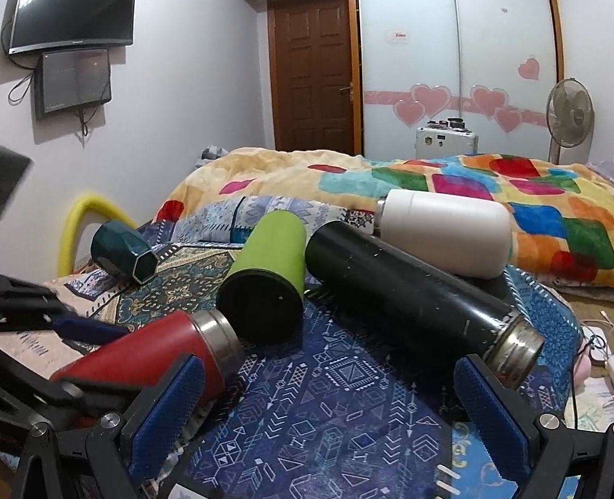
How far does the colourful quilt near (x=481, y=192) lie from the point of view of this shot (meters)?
The camera is 0.681 m from the colourful quilt near (x=481, y=192).
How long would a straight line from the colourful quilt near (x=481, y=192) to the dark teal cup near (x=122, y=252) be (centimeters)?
It's about 79.0 cm.
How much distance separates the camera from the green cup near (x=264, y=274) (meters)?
Roughly 0.200 m from the viewpoint.
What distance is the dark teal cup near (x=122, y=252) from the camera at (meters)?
Roughly 0.314 m.
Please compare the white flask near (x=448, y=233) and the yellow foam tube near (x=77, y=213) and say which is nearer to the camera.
The white flask, by the look of it.
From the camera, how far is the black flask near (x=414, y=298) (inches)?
Its depth is about 6.9 in.
